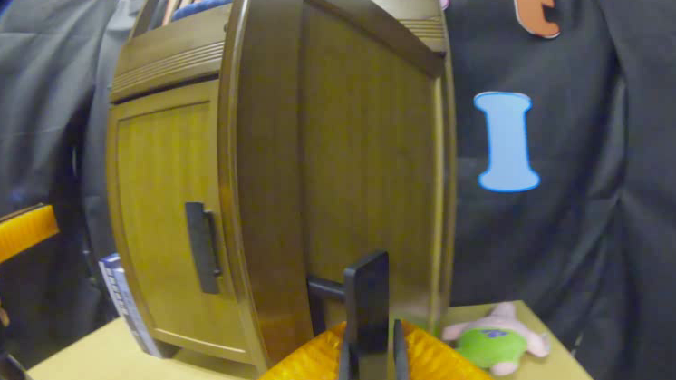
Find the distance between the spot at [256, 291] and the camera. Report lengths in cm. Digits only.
11.9
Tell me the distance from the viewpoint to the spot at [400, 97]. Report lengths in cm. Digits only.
24.7
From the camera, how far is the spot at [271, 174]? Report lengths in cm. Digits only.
13.0
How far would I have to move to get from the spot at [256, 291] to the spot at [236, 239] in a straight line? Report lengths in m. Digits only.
0.028
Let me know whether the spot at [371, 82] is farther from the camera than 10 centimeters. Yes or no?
yes
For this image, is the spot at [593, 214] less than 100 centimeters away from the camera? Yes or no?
yes
